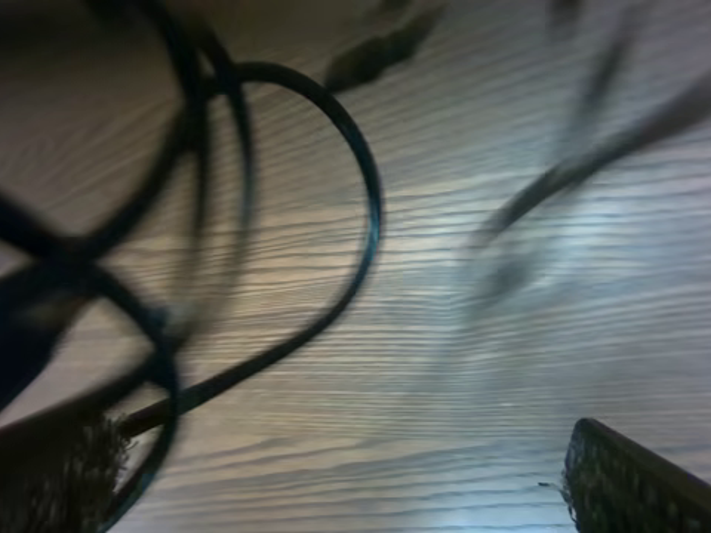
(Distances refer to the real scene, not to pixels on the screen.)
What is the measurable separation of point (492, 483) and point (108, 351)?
332 mm

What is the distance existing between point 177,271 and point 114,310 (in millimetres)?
78

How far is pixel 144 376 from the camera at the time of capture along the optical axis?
0.403 metres

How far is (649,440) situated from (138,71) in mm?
471

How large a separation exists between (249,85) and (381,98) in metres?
0.113

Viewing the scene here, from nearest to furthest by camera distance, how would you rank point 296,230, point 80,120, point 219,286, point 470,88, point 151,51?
point 470,88
point 296,230
point 219,286
point 151,51
point 80,120

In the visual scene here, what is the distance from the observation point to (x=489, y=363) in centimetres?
29.3

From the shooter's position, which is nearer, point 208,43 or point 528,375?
point 528,375

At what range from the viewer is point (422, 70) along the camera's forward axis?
319 millimetres

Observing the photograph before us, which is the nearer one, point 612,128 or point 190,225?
point 612,128

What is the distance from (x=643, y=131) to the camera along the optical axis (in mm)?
266

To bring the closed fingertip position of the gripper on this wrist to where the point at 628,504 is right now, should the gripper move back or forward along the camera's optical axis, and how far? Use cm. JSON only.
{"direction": "back", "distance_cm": 2.1}

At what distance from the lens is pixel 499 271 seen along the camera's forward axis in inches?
11.55

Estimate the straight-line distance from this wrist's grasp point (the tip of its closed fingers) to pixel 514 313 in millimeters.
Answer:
217

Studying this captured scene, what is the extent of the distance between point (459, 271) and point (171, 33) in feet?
1.057

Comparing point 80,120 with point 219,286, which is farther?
point 80,120

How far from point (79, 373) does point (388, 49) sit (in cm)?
38.5

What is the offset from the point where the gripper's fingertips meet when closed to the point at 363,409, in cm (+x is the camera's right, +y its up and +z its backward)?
(0.7, -6.2, -22.9)

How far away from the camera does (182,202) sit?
0.395 meters

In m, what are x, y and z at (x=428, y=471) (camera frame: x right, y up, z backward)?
(0.047, -0.130, -0.305)

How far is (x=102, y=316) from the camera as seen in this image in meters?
0.426

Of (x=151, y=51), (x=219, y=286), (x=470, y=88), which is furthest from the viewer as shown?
(x=151, y=51)

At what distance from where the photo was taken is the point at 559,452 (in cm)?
27.6

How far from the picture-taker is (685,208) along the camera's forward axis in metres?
0.257

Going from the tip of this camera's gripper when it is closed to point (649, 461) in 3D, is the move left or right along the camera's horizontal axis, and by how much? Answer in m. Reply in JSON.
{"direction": "right", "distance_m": 0.047}

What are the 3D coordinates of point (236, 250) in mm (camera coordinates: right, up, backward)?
(-92, 12, -371)

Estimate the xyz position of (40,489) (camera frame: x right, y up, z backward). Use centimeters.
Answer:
(-4.7, -3.3, -7.0)
